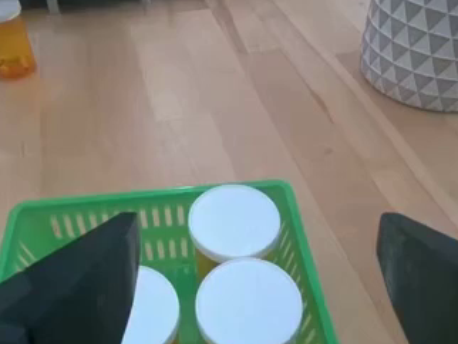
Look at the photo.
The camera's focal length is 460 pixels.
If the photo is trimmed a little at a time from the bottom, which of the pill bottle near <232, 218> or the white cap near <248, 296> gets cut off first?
the white cap

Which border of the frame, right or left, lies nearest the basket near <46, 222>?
left

